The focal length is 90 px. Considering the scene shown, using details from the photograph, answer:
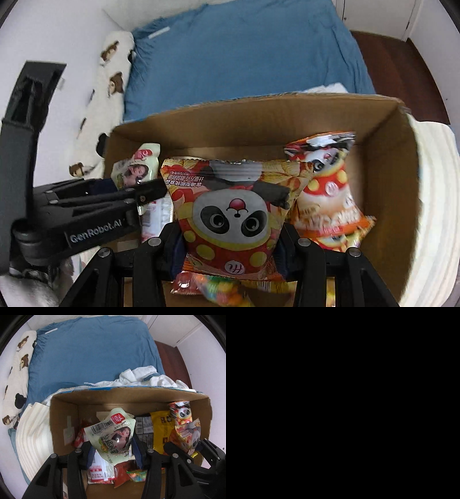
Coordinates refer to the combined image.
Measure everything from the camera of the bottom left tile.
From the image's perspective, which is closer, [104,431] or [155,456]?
[155,456]

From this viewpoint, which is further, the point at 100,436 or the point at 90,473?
the point at 90,473

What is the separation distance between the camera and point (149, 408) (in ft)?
0.608

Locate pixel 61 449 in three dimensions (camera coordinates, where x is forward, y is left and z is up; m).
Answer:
(0.109, 0.078, -0.057)

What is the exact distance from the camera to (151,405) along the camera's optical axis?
0.608 ft

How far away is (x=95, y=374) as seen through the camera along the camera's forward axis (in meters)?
0.525

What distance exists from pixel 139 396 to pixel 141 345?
76.2 cm

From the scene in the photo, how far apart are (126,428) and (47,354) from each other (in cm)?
82.6

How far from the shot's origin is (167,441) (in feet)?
0.520

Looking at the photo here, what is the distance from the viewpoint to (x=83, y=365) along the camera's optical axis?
0.513m

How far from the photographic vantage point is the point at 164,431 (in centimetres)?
16.2

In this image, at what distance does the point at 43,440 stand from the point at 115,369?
56.2 cm

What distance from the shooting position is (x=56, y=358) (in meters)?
0.476

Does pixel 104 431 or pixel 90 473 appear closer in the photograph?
pixel 104 431

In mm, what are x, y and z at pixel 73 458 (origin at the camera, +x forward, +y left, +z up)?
(63, 35, -41)

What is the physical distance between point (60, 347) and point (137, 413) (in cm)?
78.3

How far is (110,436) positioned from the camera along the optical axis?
9.6 centimetres
